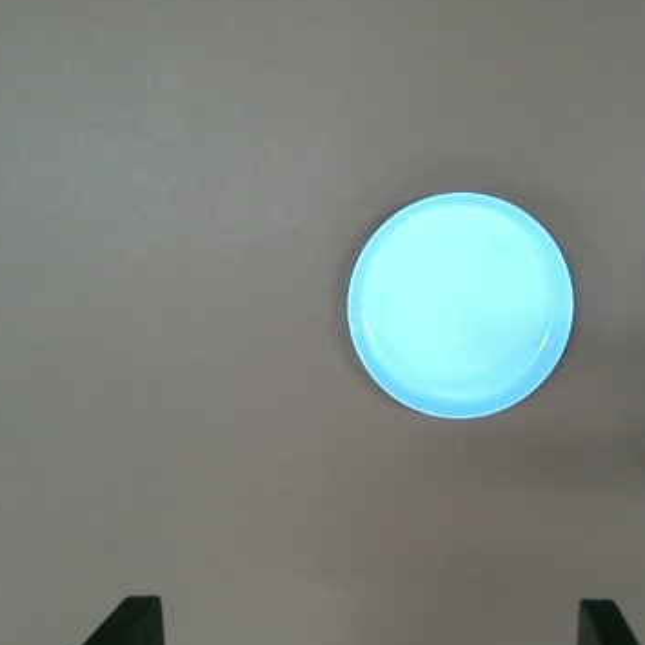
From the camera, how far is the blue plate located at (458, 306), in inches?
~23.4 inches
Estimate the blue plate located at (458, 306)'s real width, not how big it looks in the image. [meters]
~0.188 meters
